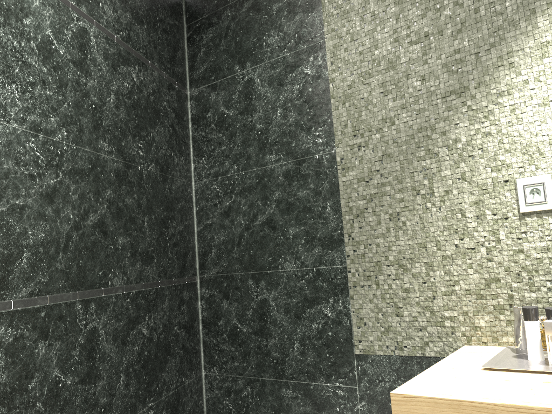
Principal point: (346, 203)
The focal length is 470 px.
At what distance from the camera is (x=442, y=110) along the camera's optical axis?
197 cm

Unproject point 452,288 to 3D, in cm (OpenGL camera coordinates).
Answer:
(43, -34, -192)

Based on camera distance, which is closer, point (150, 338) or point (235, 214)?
point (150, 338)

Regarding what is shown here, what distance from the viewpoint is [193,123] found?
2.84 metres

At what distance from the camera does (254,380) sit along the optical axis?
248cm

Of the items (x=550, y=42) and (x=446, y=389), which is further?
(x=550, y=42)

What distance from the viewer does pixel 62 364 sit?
1.61 m

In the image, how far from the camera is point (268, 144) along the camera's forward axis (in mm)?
2500

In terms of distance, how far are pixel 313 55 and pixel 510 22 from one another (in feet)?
3.16

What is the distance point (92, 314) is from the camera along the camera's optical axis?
1794 millimetres

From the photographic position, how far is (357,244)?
2171mm

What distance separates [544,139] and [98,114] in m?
1.78

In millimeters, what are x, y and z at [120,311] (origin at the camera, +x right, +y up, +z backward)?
(-947, -451, -1972)

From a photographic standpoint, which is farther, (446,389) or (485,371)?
(485,371)

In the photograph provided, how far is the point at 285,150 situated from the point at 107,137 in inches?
32.5

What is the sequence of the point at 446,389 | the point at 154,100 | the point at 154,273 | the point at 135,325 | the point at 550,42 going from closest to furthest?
the point at 446,389 → the point at 550,42 → the point at 135,325 → the point at 154,273 → the point at 154,100

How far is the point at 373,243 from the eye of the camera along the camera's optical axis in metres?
2.12

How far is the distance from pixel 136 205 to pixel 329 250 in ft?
3.00

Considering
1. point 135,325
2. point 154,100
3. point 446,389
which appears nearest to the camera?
point 446,389

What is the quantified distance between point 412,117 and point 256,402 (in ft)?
5.44

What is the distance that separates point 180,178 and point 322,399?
1.41m

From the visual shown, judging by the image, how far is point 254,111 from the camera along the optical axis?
257cm

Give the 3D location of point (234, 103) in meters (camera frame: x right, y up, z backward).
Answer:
(-0.63, 0.56, -2.65)
